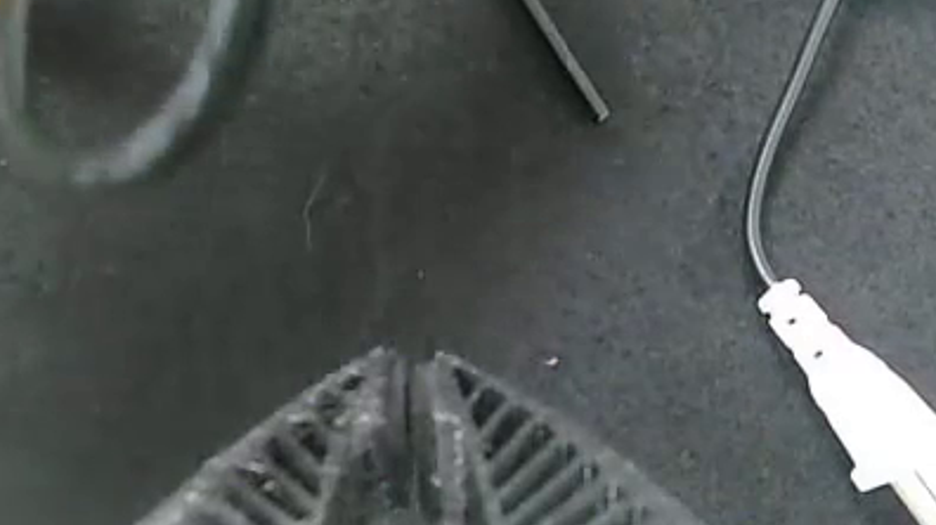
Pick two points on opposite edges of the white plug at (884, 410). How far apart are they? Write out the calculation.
Actual size ≈ 1.7 cm
Endpoints: (848, 453), (908, 383)
Apparent size = sqrt((908 - 848)^2 + (453 - 383)^2) = 92 px
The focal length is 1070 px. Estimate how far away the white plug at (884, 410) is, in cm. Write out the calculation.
Depth = focal length * actual size / apparent size = 1070 * 1.7 / 92 = 19.8 cm
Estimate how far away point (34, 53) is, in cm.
19.6
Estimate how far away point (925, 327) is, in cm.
20.0
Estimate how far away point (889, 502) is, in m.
0.192
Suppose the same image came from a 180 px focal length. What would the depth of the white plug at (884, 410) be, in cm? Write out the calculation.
Depth = focal length * actual size / apparent size = 180 * 1.7 / 92 = 3.3 cm
